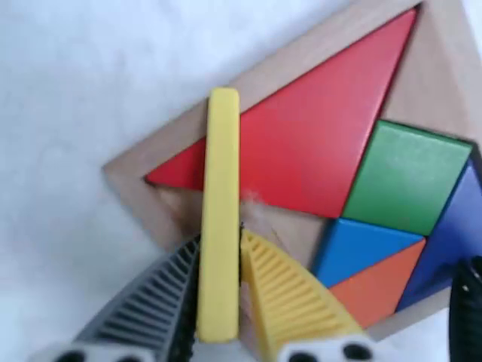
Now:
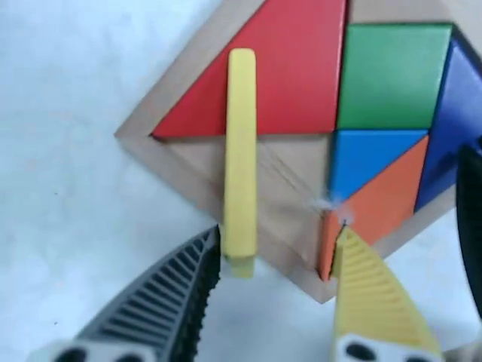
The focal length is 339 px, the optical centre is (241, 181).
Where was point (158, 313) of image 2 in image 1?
on the gripper
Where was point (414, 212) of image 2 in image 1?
[396, 311]
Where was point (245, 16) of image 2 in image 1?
[276, 85]
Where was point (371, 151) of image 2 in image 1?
[368, 245]
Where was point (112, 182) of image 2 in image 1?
[84, 216]
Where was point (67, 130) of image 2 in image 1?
[47, 149]
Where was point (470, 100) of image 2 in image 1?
[471, 217]
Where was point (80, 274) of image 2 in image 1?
[19, 306]
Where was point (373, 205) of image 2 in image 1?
[357, 297]
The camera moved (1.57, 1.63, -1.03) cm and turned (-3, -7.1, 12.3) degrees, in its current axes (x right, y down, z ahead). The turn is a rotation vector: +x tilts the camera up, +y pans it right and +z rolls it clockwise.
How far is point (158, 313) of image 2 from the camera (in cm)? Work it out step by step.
Same point in image 1: it moves with the camera, so can't triangulate
Depth ~ 8.6 cm
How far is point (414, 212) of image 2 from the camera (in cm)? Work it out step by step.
Same point in image 1: (396, 311)
Lens distortion: small
Corrected for the turn = (396, 311) rotated by (3, 7.1, -12.3) degrees = (471, 257)
Disparity in x = 471 - 414 = 57 px
Pixels from centre = 471 - 241 = 230 px
Depth = (focal length * move right - pixels from centre * move ahead) / disparity = (339 * 1.57 - 230 * (-1.03)) / 57 = (532.23 - (-236.9)) / 57 = 769.13 / 57 = 13.5 cm
